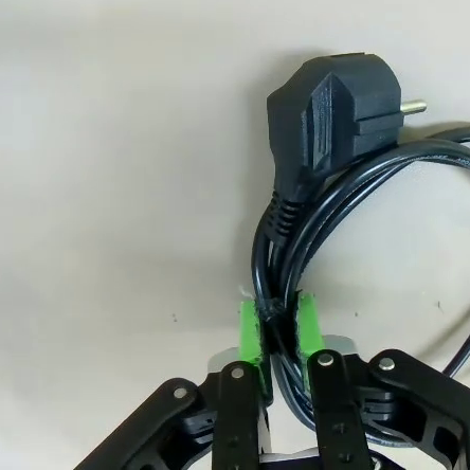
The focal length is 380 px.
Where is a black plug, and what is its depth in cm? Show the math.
Location: (339, 112)
Endpoints: (277, 90), (344, 167)
Apparent size = sqrt((344 - 277)**2 + (167 - 90)**2) = 102 px
Real size ~ 3.4 cm
Depth = focal length * real size / apparent size = 380 * 3.4 / 102 = 12.7 cm
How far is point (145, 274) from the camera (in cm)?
15.4
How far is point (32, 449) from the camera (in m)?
0.186
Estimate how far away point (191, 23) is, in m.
0.123
